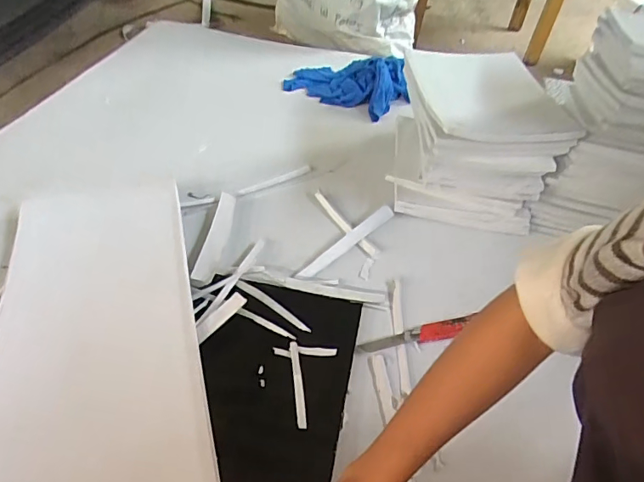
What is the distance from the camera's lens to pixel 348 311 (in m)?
0.64

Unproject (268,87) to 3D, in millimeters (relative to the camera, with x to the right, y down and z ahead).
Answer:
(-122, -352, 1089)

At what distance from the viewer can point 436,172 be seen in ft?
2.40

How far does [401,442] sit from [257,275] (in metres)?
0.34

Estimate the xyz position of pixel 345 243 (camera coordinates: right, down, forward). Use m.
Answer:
(0.036, 0.003, 0.730)

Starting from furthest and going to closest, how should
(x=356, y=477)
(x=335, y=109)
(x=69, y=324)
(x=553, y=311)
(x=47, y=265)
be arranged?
1. (x=335, y=109)
2. (x=47, y=265)
3. (x=69, y=324)
4. (x=356, y=477)
5. (x=553, y=311)

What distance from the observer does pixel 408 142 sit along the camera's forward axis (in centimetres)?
90.9

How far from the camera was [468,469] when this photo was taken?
1.668 feet

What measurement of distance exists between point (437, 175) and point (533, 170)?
144mm

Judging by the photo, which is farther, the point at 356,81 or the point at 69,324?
the point at 356,81

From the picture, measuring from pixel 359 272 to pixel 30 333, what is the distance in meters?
0.43

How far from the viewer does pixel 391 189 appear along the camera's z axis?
86.3 cm

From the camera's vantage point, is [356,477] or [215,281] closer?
[356,477]

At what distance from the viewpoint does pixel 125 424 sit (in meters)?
0.48

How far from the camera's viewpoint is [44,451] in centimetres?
45.5

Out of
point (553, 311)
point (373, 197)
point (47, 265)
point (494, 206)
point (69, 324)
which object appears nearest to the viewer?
point (553, 311)

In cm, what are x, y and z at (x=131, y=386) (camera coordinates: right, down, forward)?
(-20.4, 15.6, 50.8)

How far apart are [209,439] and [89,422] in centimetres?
12.3

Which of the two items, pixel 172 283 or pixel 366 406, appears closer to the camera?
pixel 366 406

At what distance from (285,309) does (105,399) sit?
233mm

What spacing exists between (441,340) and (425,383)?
9.16 inches

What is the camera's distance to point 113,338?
21.56 inches

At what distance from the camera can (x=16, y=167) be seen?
0.82m
